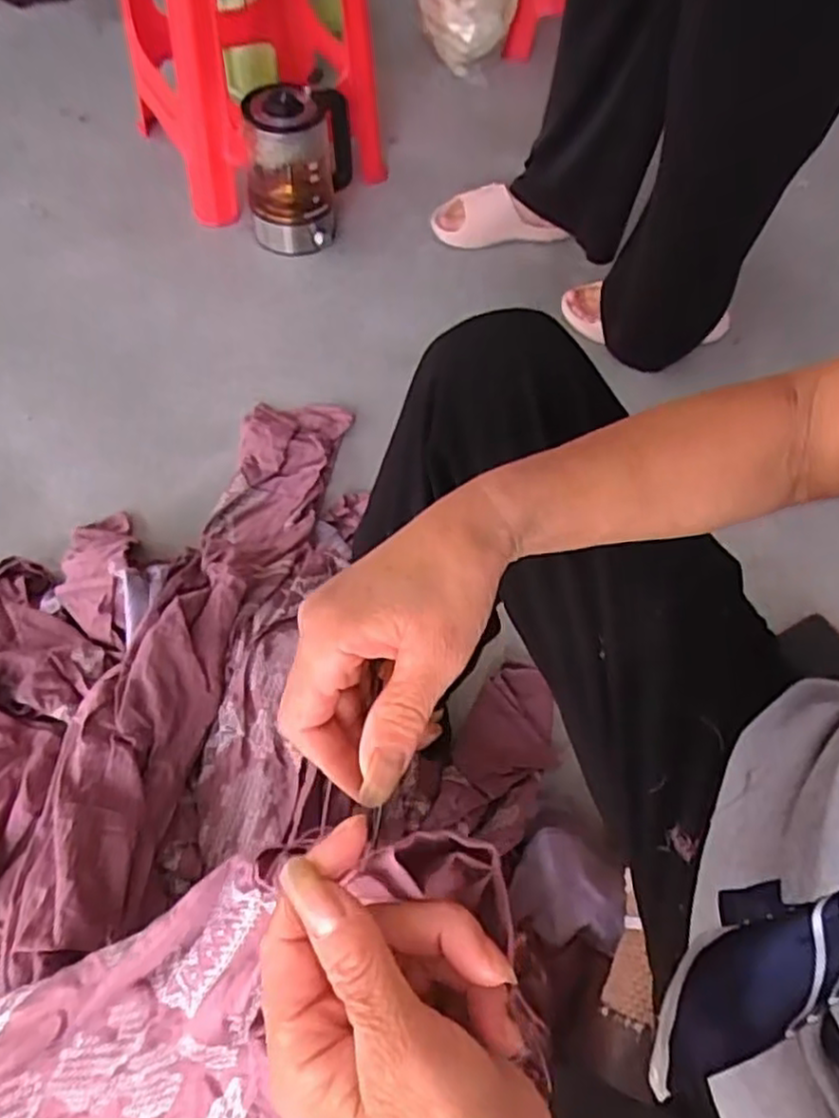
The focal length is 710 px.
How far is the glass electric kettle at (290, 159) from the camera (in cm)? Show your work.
Edges: (291, 83), (305, 255)
True size ≈ 26.7 cm
Size in pixels = √((305 - 291)² + (255 - 83)²) = 173 px
Depth = focal length · true size / size in pixels = 710 · 26.7 / 173 = 109.6 cm
